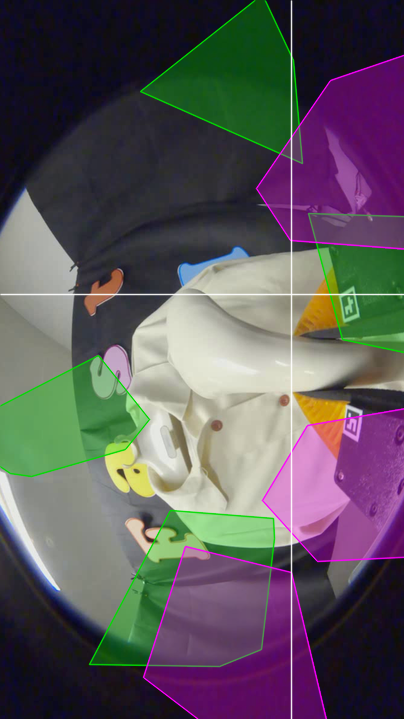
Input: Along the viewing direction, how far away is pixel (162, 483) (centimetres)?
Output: 24.4 centimetres, roughly.
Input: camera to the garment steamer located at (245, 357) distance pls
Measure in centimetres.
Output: 11.1 centimetres from the camera.
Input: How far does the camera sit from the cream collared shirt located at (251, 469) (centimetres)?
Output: 19.7 centimetres.
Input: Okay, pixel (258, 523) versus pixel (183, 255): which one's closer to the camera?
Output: It's pixel (258, 523).
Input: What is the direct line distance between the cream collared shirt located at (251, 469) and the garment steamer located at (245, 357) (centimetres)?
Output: It's about 15.9 centimetres.
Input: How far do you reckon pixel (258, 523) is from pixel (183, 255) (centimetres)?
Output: It's about 78.2 centimetres.
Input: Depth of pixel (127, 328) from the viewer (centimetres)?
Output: Maybe 65.3 centimetres.
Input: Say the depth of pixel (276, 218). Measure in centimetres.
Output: 60.1 centimetres from the camera.
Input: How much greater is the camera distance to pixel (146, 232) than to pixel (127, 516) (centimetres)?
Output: That's about 13.4 centimetres.
